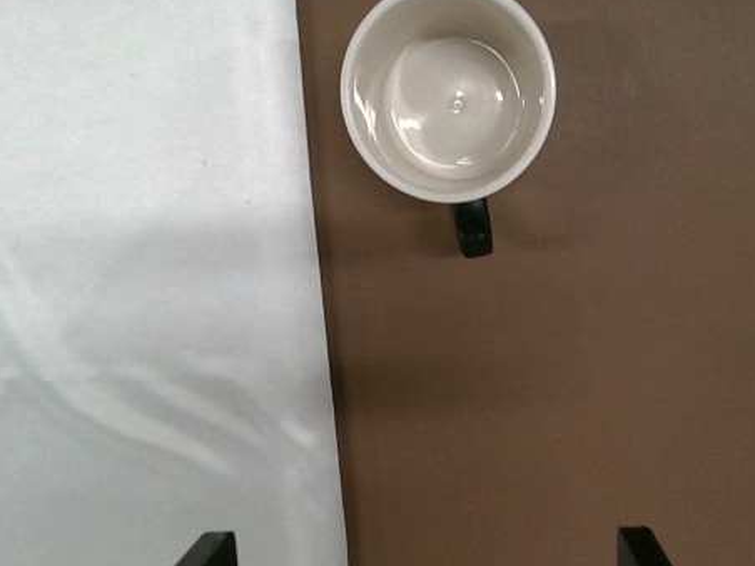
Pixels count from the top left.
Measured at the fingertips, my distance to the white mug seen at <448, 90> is 266 millimetres.
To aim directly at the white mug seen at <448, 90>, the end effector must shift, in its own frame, up.
